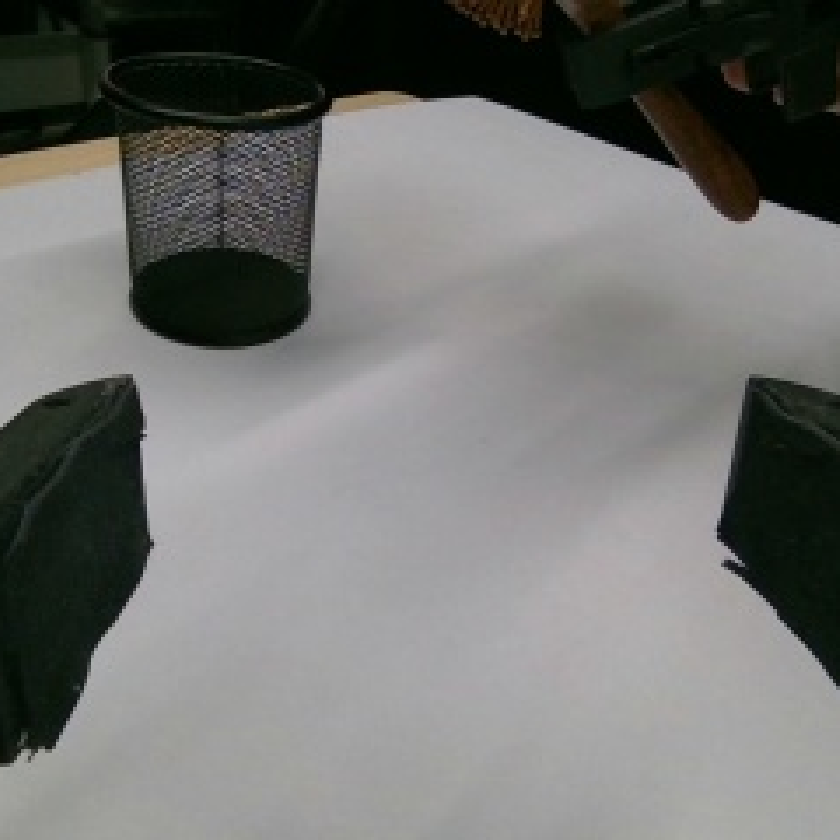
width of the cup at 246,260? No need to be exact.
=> About 7 cm across.
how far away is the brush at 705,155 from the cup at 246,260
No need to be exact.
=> Roughly 18 cm in a straight line.
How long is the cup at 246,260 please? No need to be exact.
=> Probably 13 cm.
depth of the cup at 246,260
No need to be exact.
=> About 31 cm.
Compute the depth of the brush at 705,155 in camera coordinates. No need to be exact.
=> 28 cm from the camera.
